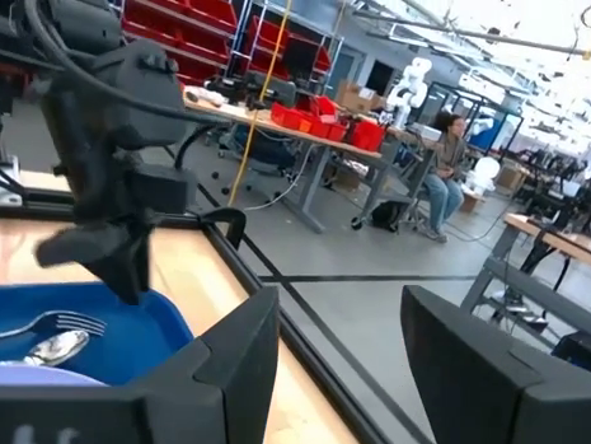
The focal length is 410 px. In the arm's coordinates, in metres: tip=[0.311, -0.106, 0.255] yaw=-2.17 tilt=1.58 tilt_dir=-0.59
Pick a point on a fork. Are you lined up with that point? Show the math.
Fork: pixel (56, 319)
Where the gripper would land, going straight down: below the image
Error right in the image ≈ -0.194 m
Error up in the image ≈ 0.264 m
Image right, in the arm's axes = (cos(yaw), sin(yaw)) = (cos(-2.17), sin(-2.17)) = (-0.564, -0.826)
Image up, in the arm's axes = (-sin(yaw), cos(yaw)) = (0.826, -0.564)
Move = error right × image right + error up × image up = -0.194 × (-0.564, -0.826) + 0.264 × (0.826, -0.564) = (0.327, 0.011) m
Target = tip + move = (0.311, -0.106) + (0.327, 0.011) = (0.638, -0.095) m
Distance to move = √(0.327² + 0.011²) = 0.327 m
Lined up (within 0.02 m)? 0.327 ≥ 0.02, so no
